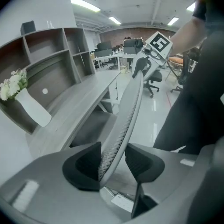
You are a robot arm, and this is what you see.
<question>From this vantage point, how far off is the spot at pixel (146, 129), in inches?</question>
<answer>Close to 37.5 in.</answer>
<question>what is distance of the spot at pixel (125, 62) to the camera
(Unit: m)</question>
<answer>2.445 m.</answer>
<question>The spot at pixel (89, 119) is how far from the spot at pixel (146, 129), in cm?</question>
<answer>About 85.8 cm.</answer>
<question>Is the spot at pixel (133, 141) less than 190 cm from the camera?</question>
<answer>Yep</answer>
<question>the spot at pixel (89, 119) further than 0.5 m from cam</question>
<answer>Yep</answer>
